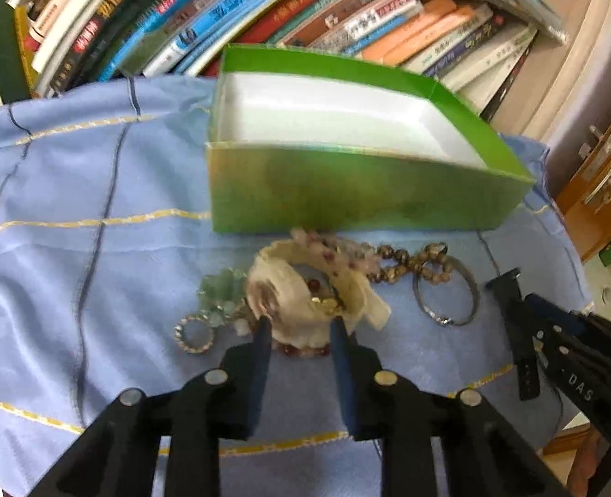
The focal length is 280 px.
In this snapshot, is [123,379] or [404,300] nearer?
[123,379]

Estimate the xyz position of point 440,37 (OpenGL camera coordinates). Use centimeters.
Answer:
(17.6, 27.2, -26.0)

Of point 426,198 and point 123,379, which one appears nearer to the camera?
point 123,379

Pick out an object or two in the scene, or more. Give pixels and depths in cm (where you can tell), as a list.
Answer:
- cream bangle (299, 296)
- blue cloth (45, 259)
- silver ring bracelet (447, 300)
- green box (346, 189): 17.0 cm

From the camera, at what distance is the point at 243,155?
0.14m

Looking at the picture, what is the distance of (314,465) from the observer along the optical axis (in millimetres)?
117

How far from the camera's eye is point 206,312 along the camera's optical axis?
153 millimetres

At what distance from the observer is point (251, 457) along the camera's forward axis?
0.12m

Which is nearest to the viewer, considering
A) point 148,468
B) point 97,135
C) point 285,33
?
point 148,468

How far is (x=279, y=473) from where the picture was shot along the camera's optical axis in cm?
11.2

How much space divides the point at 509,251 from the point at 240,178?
10.58 inches

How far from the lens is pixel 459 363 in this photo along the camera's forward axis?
16.6cm

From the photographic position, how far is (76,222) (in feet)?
0.55

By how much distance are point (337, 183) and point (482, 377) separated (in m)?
0.17

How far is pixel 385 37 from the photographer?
0.26 metres

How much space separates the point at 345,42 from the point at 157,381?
0.36 m

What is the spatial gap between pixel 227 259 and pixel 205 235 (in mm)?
24

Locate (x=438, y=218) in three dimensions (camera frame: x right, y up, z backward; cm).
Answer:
(11.0, 2.5, -21.4)
